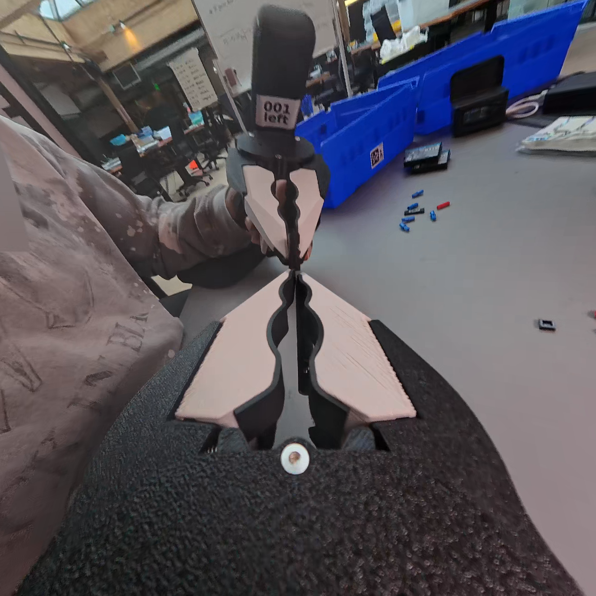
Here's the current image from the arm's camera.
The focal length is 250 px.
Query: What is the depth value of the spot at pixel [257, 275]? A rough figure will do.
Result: The spot at pixel [257, 275] lies at roughly 36 centimetres from the camera.
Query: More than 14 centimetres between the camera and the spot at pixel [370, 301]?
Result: yes
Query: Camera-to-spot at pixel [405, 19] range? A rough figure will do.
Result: Along the camera's viewing axis, the spot at pixel [405, 19] is 321 centimetres out.
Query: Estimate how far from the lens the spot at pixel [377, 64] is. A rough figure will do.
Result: The photo places the spot at pixel [377, 64] at a depth of 204 centimetres.
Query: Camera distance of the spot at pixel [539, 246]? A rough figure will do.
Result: From where the picture was taken, the spot at pixel [539, 246] is about 22 centimetres away.
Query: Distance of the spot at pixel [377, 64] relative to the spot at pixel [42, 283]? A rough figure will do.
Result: Measured point to point, the spot at pixel [42, 283] and the spot at pixel [377, 64] are 277 centimetres apart.
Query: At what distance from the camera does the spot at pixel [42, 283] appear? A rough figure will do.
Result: The spot at pixel [42, 283] lies at roughly 20 centimetres from the camera.
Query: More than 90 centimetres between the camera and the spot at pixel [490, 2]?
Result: yes
